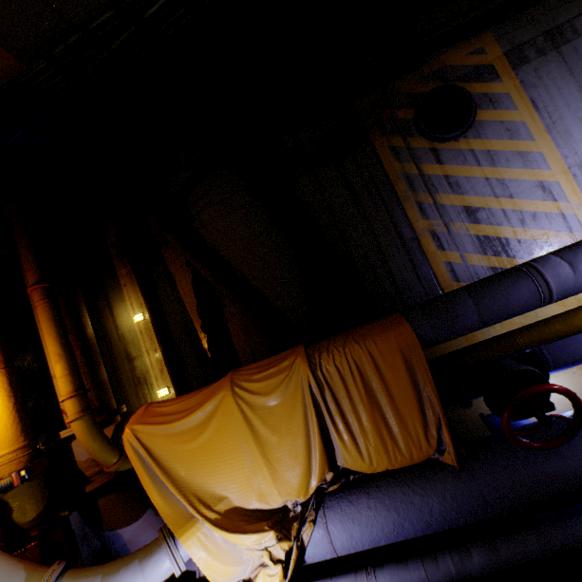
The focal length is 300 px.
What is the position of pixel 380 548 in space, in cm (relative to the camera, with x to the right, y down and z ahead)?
(94, 273, 325)

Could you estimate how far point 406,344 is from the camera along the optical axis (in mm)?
3254

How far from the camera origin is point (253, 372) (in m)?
3.72

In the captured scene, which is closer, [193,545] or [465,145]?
[193,545]

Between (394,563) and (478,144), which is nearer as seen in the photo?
(394,563)

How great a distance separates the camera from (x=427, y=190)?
4.43 metres

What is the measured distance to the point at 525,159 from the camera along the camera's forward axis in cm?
417

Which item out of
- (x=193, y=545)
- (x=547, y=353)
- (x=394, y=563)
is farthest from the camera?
(x=547, y=353)

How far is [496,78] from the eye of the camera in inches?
169

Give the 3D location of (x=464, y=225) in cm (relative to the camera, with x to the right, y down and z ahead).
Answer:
(247, -93, 431)

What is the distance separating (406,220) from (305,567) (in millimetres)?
4532

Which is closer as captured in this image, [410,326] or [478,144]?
[410,326]

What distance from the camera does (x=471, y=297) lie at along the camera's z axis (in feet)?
10.4

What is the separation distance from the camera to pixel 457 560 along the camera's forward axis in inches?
107

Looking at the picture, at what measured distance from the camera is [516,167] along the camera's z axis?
165 inches

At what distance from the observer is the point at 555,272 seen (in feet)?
9.83

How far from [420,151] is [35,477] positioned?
6.52m

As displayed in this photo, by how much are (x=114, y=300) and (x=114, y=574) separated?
396 centimetres

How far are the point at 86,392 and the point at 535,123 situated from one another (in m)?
6.97

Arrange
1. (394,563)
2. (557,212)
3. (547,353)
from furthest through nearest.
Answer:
1. (557,212)
2. (547,353)
3. (394,563)

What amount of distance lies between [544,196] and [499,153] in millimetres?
832

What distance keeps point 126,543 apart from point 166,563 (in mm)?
1251

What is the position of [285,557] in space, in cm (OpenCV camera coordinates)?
(-6, 275, 316)
